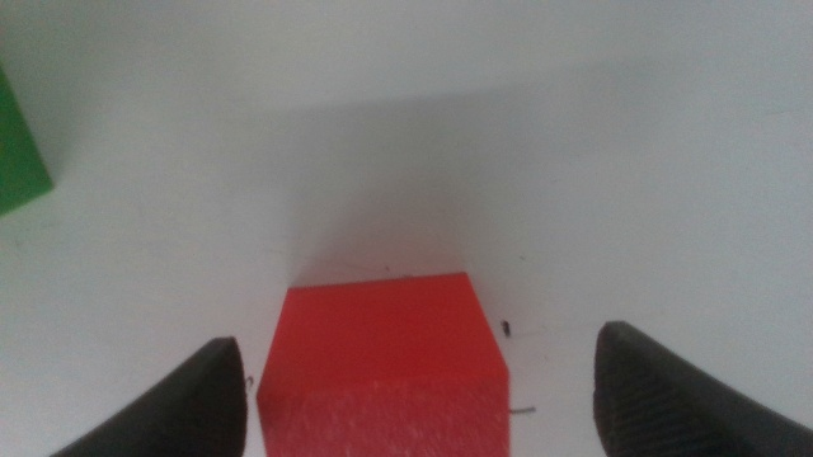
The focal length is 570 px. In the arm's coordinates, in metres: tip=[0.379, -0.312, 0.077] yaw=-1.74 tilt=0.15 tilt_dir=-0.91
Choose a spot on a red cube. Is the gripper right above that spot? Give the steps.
Red cube: pixel (385, 381)
Where the gripper would land: (430, 369)
Offset right in the image ~ -0.010 m
Offset up in the image ~ 0.002 m
Image right, in the arm's axes = (cos(yaw), sin(yaw)) = (cos(-1.74), sin(-1.74)) = (-0.168, -0.986)
Image up, in the arm's axes = (-sin(yaw), cos(yaw)) = (0.986, -0.168)
Move = offset right * image right + offset up * image up = -0.010 * (-0.168, -0.986) + 0.002 * (0.986, -0.168) = (0.004, 0.010) m
Goal = tip + move = (0.379, -0.312) + (0.004, 0.010) = (0.383, -0.302) m
Distance to move = sqrt(0.004**2 + 0.010**2) = 0.011 m
Lined up (within 0.02 m)? 0.011 < 0.02, so yes
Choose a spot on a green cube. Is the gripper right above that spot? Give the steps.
Green cube: pixel (27, 183)
Where the gripper would land: (430, 369)
Offset right in the image ~ -0.088 m
Offset up in the image ~ 0.039 m
Image right, in the arm's axes = (cos(yaw), sin(yaw)) = (cos(-1.74), sin(-1.74)) = (-0.168, -0.986)
Image up, in the arm's axes = (-sin(yaw), cos(yaw)) = (0.986, -0.168)
Move = offset right * image right + offset up * image up = -0.088 * (-0.168, -0.986) + 0.039 * (0.986, -0.168) = (0.053, 0.080) m
Goal = tip + move = (0.379, -0.312) + (0.053, 0.080) = (0.432, -0.232) m
Distance to move = sqrt(0.053**2 + 0.080**2) = 0.096 m
Lined up (within 0.02 m)? 0.096 >= 0.02, so no
